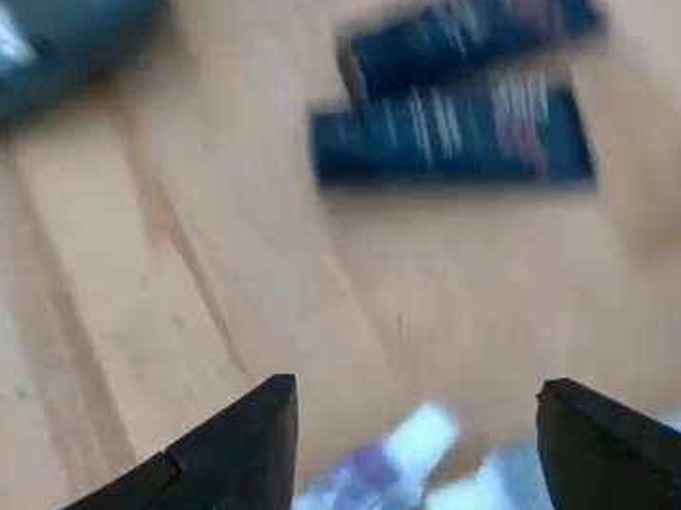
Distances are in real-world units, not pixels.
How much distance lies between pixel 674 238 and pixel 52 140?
23.3 centimetres

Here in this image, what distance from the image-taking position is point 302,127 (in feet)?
0.783

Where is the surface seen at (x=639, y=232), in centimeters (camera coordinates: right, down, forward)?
(10.3, -0.8, 21.3)

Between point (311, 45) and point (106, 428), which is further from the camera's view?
point (311, 45)

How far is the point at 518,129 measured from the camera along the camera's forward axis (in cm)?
21.3

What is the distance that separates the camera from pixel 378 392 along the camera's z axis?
20.5cm

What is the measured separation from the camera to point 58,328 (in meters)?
0.223

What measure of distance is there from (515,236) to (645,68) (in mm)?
84

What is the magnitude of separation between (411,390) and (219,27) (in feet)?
0.533

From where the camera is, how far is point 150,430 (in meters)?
0.208

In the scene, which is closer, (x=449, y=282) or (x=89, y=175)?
(x=449, y=282)

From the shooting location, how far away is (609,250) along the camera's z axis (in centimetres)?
21.2

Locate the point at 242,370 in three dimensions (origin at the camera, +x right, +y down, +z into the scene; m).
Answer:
(-0.033, 0.040, 0.212)

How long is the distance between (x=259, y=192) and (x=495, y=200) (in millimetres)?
85

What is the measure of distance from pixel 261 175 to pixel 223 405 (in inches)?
3.34

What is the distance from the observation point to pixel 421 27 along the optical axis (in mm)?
221

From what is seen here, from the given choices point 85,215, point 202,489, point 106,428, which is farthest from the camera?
point 85,215

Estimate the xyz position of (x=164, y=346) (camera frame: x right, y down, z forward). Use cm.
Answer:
(-6.2, 3.2, 21.7)

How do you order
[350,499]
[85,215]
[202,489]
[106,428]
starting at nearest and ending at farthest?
[202,489] < [350,499] < [106,428] < [85,215]

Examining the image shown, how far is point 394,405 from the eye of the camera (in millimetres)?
203

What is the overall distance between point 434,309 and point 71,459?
5.24 inches

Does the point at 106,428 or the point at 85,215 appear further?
the point at 85,215

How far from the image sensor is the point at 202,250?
227 mm
